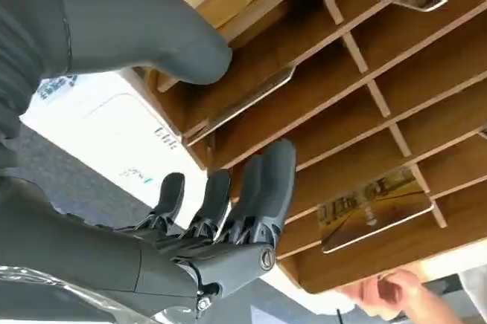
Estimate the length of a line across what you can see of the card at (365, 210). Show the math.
Real size ≈ 5.2 cm
Edges: (320, 229), (420, 187)
Apparent size = √((420 − 320)² + (229 − 187)²) = 108 px
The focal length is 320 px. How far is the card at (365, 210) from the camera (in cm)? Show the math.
Distance = focal length × real size / apparent size = 320 × 5.2 / 108 = 15.4 cm
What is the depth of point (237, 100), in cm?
16.7
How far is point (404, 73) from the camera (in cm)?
16.9
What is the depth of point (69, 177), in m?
1.395
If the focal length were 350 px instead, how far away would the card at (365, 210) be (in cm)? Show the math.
Distance = focal length × real size / apparent size = 350 × 5.2 / 108 = 16.9 cm
